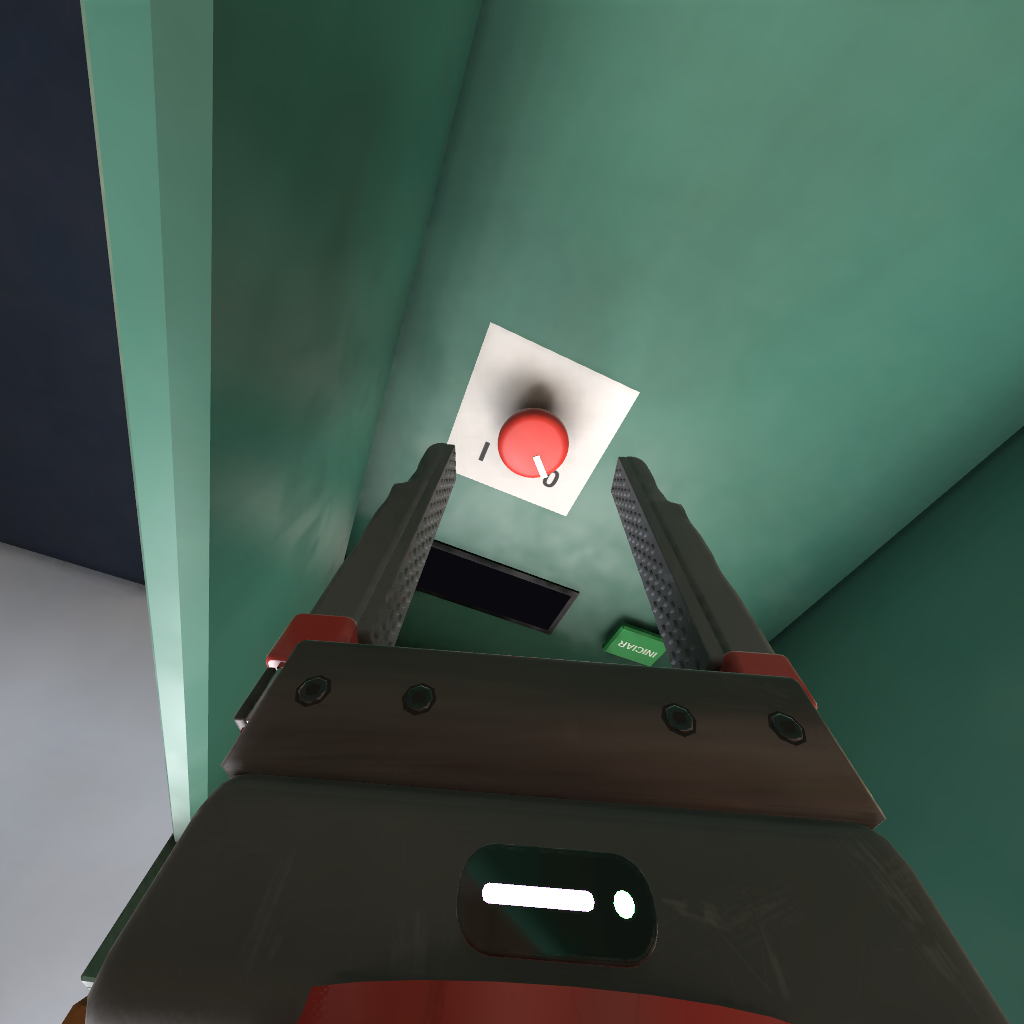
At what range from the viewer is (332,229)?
89 mm

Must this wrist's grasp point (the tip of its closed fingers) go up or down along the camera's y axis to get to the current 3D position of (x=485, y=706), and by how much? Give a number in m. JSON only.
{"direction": "down", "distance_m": 0.046}

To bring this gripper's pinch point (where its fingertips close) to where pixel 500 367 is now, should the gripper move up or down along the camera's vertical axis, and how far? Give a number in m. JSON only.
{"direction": "up", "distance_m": 0.050}

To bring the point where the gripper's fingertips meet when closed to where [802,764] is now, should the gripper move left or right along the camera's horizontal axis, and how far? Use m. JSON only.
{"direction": "right", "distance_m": 0.028}

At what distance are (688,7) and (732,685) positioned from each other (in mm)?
202

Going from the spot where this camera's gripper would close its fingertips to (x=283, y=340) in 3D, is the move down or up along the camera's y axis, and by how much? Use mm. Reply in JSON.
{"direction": "up", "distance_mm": 19}

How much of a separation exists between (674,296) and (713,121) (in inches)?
2.16

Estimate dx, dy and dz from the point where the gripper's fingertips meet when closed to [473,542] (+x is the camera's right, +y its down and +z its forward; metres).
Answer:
(-0.034, 0.038, 0.074)

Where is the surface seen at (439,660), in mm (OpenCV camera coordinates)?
(-11, 23, 61)

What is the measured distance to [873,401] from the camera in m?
0.19

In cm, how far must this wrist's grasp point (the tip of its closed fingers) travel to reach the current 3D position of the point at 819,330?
14.0

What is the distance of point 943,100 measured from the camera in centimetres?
13.4

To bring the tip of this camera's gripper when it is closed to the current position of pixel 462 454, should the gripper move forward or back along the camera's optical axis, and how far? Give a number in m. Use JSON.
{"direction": "forward", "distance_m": 0.043}

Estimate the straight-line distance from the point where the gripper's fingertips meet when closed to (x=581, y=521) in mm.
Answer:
74

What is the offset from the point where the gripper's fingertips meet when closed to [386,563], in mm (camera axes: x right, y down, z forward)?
(-40, 31, -72)

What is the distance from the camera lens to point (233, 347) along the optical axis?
72 millimetres

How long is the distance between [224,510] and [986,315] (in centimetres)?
29.1

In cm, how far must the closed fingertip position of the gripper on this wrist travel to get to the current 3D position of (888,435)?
18.2

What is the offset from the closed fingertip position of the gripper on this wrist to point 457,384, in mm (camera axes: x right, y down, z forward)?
(-37, -44, 25)

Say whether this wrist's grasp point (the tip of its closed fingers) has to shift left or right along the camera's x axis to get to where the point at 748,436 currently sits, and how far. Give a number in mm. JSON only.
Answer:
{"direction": "right", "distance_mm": 111}
